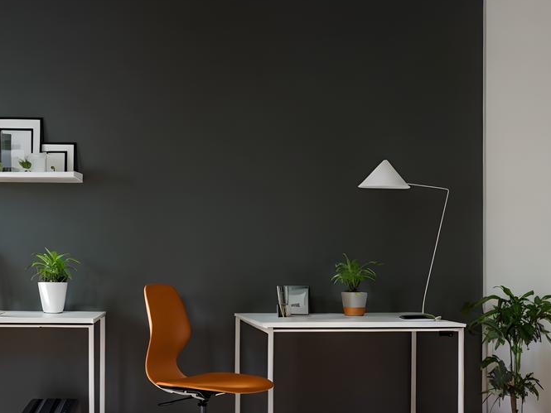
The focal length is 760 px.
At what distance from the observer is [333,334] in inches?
178

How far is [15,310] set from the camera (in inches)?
164

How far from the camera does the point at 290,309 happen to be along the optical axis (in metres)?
4.23

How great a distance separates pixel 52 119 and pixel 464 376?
2878 mm

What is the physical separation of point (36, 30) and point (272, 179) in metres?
1.63

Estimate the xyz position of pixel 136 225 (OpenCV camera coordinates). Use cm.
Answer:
(-82, 11, 439)

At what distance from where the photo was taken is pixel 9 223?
428 centimetres

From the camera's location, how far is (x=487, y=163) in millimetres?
4768

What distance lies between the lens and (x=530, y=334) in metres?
4.26

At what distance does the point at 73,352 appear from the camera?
426 cm

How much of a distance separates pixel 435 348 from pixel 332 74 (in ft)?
5.74

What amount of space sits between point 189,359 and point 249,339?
1.23ft

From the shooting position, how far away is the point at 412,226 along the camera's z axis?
4.67m

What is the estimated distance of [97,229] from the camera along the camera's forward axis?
14.3ft

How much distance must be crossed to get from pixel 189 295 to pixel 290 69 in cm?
147

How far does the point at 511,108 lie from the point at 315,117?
1190 mm

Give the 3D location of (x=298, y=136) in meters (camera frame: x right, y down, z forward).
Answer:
(0.13, -0.41, 4.59)

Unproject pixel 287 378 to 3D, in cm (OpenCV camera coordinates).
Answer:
(7, 102, 447)
